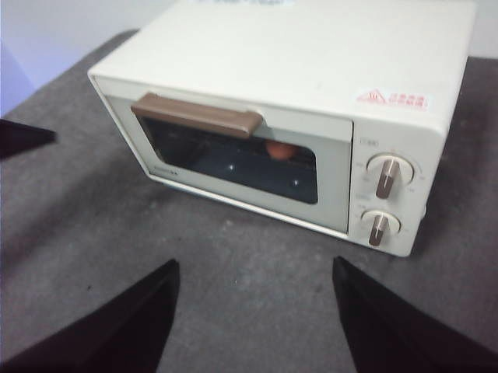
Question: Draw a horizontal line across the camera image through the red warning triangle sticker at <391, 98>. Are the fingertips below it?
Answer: yes

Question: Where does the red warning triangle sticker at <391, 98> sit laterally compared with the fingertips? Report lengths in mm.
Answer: right 104 millimetres

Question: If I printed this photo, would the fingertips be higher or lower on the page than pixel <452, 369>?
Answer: higher

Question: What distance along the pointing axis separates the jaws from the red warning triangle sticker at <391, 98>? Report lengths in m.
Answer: 0.172 metres

